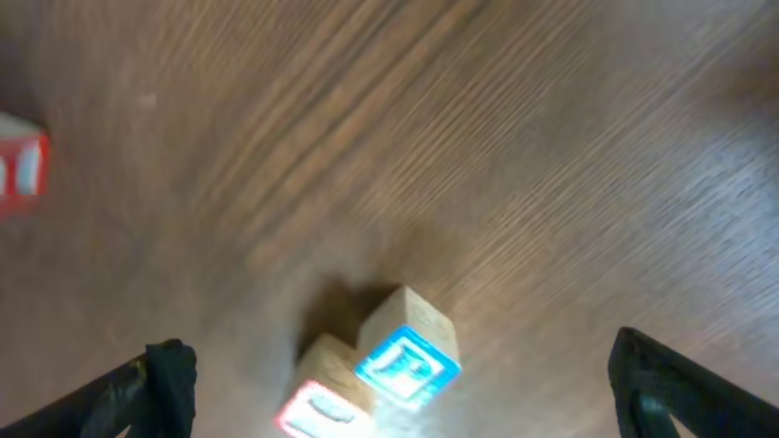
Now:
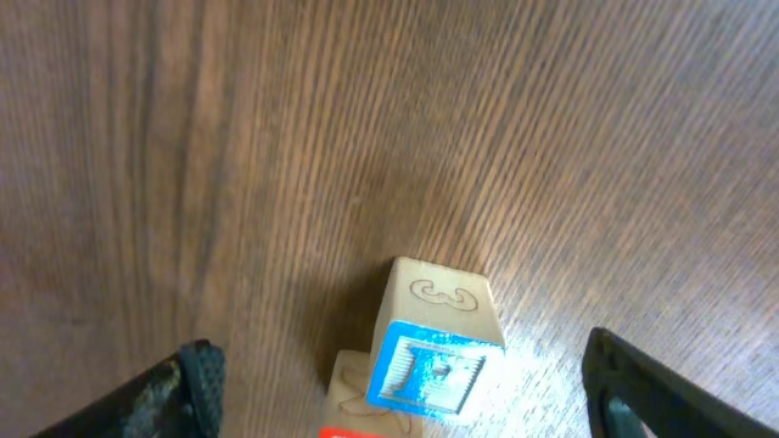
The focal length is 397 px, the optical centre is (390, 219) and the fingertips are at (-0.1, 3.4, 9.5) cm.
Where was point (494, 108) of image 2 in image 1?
[508, 223]
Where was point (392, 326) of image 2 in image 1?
[401, 328]
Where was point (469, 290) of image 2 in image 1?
[442, 325]
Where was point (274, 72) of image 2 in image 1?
[394, 141]
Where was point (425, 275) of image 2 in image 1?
[420, 304]
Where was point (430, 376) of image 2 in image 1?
[406, 371]
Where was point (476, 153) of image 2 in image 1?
[484, 244]
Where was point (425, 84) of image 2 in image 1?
[477, 193]
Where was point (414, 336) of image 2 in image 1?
[411, 340]
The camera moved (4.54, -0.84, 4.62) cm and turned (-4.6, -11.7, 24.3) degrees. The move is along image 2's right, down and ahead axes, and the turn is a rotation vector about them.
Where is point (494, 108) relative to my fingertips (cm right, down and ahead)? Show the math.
Same point in image 1: (508, 223)
Lens distortion: small
Without the rotation = (508, 223) rotated by (4.6, 11.7, -24.3) degrees = (585, 119)
Shift in x = 585 − 494 = 91 px
Pixels from centre = 585 − 390 = 195 px
Depth = (focal length × move right − pixels from centre × move ahead) / shift = (397 × 4.54 − 195 × 4.62) / 91 = (1802.38 − 900.9) / 91 = 901.48 / 91 = 9.9 cm
Right of the camera = (x − centre x) × depth / focal length = (494 − 390) × 9.9 / 397 = 2.6 cm
Down from the camera = (y − centre y) × depth / focal length = (108 − 219) × 9.9 / 397 = -2.8 cm
Offset = (right, down, depth) − fingertips = (2.6, -2.8, 9.9) − (-0.1, 3.4, 9.5) = (2.7, -6.2, 0.4) cm
Between the fingers? no
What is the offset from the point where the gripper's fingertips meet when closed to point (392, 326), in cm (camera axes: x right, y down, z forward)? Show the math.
Same point in image 1: (401, 328)
Lens distortion: small
Without the rotation = (401, 328) rotated by (4.6, 11.7, -24.3) degrees = (519, 267)
Shift in x = 519 − 392 = 127 px
Pixels from centre = 519 − 390 = 129 px
Depth = (focal length × move right − pixels from centre × move ahead) / shift = (397 × 4.54 − 129 × 4.62) / 127 = (1802.38 − 595.98) / 127 = 1206.4 / 127 = 9.5 cm
Right of the camera = (x − centre x) × depth / focal length = (392 − 390) × 9.5 / 397 = 0.0 cm
Down from the camera = (y − centre y) × depth / focal length = (326 − 219) × 9.5 / 397 = 2.6 cm
Offset = (right, down, depth) − fingertips = (0.0, 2.6, 9.5) − (-0.1, 3.4, 9.5) = (0.1, -0.8, 0.0) cm
Between the fingers? yes
